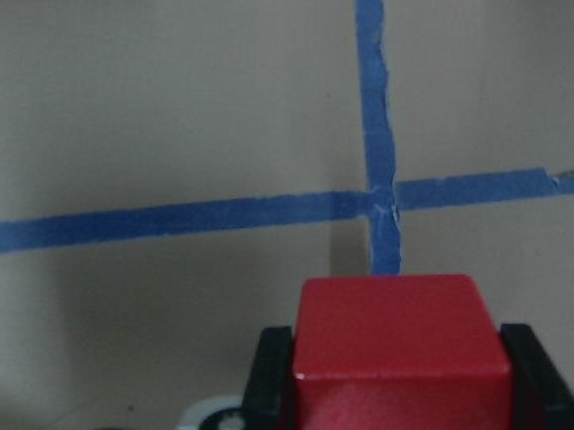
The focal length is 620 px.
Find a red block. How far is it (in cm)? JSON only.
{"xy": [403, 368], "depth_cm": 13.3}
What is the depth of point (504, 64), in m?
0.198
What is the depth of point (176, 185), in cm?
19.6
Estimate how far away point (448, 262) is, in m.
0.205
